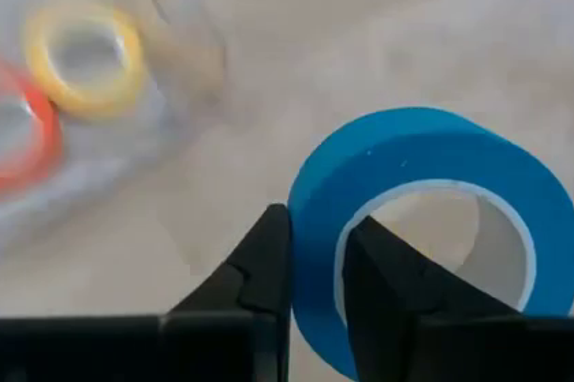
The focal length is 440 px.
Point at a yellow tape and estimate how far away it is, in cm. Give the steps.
Position in the image: (104, 98)
Opposite edges: (30, 71), (141, 49)
Apparent size = √((141 − 30)² + (71 − 49)²) = 113 px
Physical size ≈ 5.8 cm
Depth = focal length × physical size ÷ apparent size = 440 × 5.8 ÷ 113 = 22.6 cm
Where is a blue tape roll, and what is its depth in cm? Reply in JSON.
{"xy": [401, 146], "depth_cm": 9.5}
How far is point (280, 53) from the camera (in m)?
0.303
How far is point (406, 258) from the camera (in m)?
0.076
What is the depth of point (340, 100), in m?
0.314
